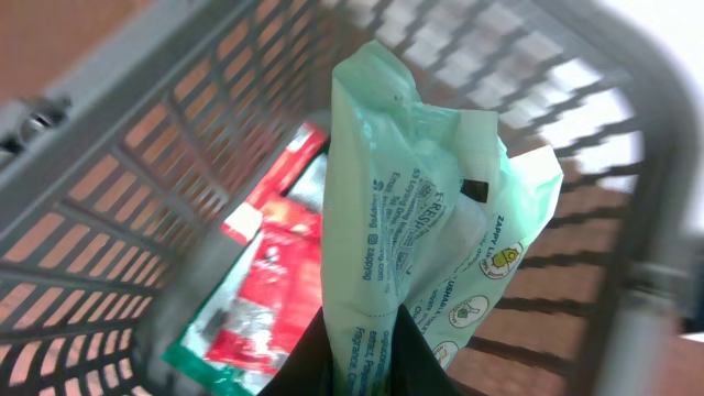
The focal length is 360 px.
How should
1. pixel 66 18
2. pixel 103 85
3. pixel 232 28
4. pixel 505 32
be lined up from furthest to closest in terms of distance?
pixel 66 18, pixel 505 32, pixel 232 28, pixel 103 85

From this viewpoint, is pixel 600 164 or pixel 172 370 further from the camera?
pixel 172 370

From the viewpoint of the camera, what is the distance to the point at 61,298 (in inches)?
8.20

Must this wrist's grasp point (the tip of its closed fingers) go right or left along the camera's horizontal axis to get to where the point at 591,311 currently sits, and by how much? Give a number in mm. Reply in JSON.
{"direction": "right", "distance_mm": 139}

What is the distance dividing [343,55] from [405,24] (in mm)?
74

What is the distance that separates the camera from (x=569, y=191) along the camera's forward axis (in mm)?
289

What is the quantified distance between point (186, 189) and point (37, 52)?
0.307 meters

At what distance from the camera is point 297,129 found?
421 millimetres

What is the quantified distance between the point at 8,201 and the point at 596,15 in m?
0.336

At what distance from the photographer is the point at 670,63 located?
23.0 centimetres

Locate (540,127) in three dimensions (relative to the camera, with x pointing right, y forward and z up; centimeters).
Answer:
(16.4, 31.4, 6.3)

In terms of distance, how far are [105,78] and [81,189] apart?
0.056 m

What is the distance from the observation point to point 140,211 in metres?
0.231

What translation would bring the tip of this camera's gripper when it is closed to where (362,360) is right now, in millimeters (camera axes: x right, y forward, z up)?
(2, -27, 3)

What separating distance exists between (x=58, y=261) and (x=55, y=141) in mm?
77

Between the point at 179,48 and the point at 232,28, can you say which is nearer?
the point at 179,48

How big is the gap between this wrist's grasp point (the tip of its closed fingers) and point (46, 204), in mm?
156

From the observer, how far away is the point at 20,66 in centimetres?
39.2

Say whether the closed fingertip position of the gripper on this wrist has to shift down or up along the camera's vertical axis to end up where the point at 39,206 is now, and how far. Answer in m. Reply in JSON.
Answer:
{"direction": "up", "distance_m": 0.030}

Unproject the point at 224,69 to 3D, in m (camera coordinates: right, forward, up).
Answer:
(-0.082, 0.224, 0.081)

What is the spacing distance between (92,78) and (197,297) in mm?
252

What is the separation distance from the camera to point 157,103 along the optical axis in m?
0.188

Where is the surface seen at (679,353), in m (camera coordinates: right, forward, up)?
(0.458, 0.500, -0.219)

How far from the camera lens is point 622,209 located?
23.1cm

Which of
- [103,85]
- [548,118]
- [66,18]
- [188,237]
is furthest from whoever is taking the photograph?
[66,18]

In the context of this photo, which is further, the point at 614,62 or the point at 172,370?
the point at 172,370

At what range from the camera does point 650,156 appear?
0.235 meters
